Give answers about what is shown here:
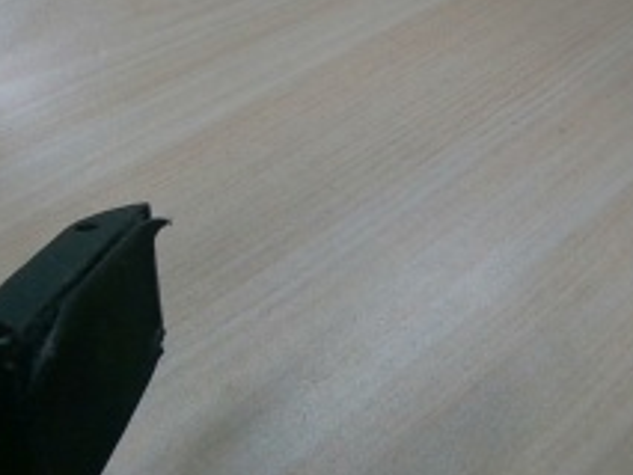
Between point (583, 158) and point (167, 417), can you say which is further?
point (583, 158)

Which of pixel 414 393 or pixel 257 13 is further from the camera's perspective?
pixel 257 13

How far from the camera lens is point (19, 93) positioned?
17.5 cm

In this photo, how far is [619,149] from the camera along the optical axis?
0.526 ft

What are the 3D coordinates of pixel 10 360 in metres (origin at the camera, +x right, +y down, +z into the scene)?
(-0.030, 0.012, 0.065)

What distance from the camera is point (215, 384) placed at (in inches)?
5.07

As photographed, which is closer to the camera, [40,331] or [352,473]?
[40,331]

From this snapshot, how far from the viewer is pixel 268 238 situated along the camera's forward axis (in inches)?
5.79

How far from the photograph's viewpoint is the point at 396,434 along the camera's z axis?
0.122 meters

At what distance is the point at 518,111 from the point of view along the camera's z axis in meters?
0.169

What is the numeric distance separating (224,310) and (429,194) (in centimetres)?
5.5

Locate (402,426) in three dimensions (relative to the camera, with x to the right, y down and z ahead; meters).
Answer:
(0.016, 0.035, 0.123)

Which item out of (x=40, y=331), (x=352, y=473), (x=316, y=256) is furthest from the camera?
(x=316, y=256)

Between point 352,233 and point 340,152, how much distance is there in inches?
0.96

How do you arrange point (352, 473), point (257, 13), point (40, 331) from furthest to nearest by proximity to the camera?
point (257, 13)
point (352, 473)
point (40, 331)

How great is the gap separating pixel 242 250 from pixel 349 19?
0.283 feet

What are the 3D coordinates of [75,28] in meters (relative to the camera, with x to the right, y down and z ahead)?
(-0.071, -0.062, 0.190)

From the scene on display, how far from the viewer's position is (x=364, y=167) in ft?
0.520

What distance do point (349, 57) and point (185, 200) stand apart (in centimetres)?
6.4

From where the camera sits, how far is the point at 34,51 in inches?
7.24

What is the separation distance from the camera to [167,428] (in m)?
0.124

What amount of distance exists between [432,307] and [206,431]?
51mm

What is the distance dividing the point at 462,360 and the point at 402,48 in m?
0.096
